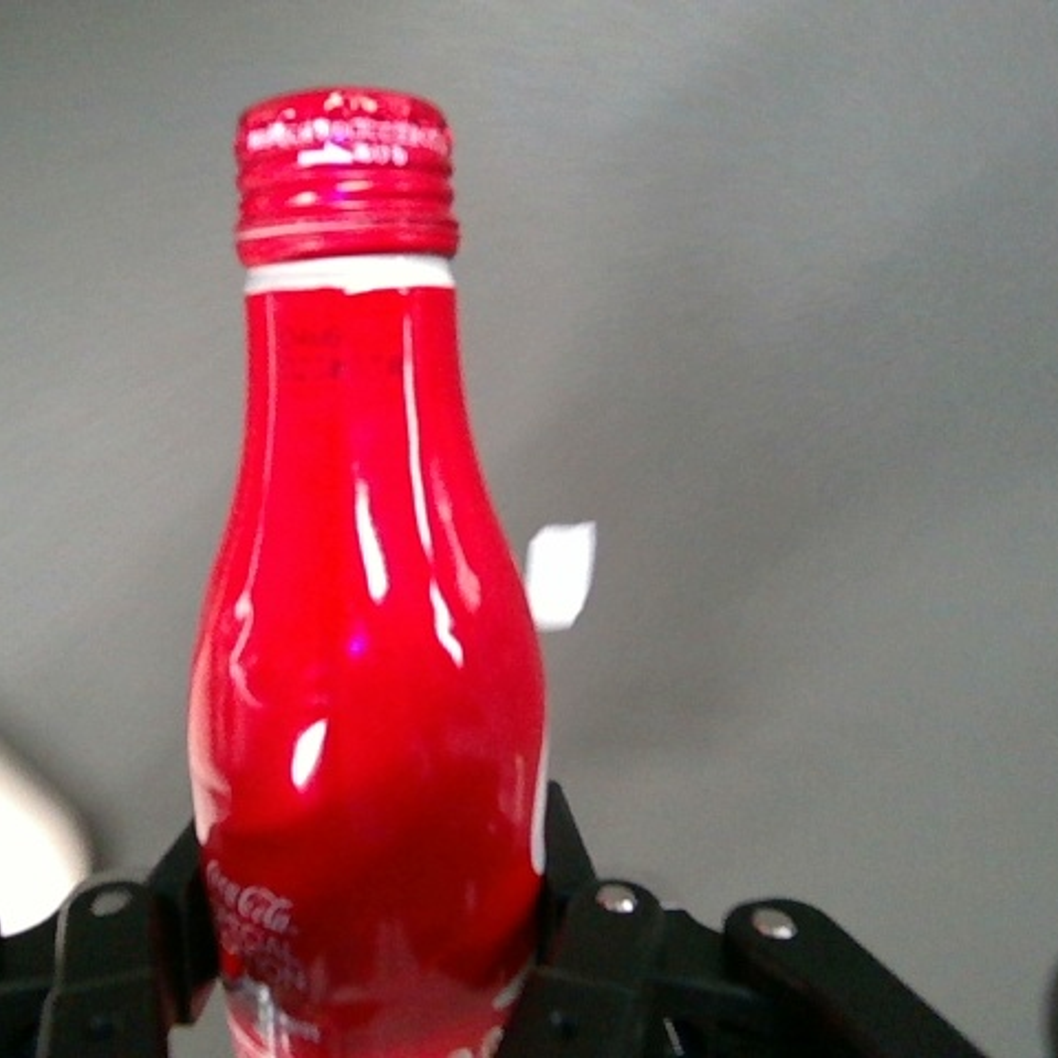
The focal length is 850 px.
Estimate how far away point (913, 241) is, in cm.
25.3
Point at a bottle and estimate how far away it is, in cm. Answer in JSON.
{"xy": [369, 743], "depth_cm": 10.6}
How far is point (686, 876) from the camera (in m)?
0.301
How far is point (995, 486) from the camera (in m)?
0.272
